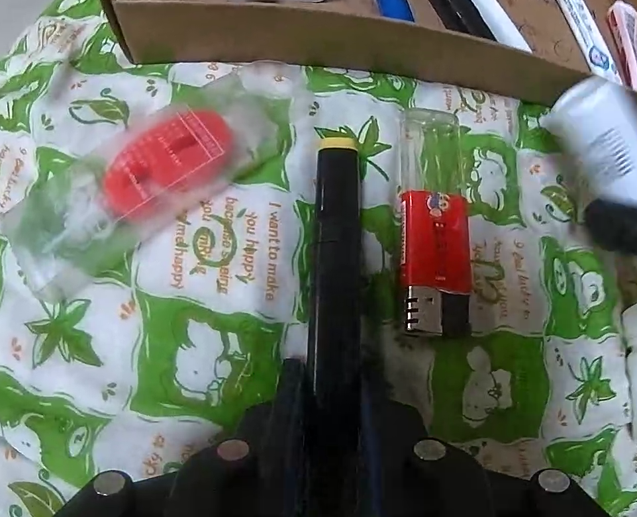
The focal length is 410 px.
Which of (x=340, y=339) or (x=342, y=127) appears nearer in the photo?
(x=340, y=339)

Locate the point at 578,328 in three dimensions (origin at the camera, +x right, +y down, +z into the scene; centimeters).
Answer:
(9.8, 2.6, 13.0)

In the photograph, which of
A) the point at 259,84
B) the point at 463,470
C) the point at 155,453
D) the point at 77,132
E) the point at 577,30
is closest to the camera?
the point at 463,470

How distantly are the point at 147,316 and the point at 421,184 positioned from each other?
0.317 ft

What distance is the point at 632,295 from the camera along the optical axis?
0.460ft

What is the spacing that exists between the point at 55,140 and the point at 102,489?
0.110 metres

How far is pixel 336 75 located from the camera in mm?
143

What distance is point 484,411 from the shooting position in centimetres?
11.7

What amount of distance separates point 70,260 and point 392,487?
0.106m

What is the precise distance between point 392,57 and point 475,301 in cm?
9.2

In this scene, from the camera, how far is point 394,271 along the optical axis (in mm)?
124

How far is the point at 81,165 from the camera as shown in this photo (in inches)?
4.49

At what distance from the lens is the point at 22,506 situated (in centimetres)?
8.1

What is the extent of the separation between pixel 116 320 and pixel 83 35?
0.417 feet

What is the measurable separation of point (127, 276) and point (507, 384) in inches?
4.88

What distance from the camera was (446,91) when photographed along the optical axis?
150 millimetres

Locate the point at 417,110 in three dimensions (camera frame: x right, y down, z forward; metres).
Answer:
(0.037, -0.056, 0.144)

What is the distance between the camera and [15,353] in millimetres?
94

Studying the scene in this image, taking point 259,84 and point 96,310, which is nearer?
point 96,310

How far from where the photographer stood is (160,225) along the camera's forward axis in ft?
0.380

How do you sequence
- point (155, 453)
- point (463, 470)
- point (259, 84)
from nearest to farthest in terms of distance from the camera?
point (463, 470), point (155, 453), point (259, 84)

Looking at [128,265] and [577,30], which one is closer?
[128,265]

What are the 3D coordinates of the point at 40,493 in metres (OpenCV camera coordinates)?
(-0.083, 0.069, 0.085)
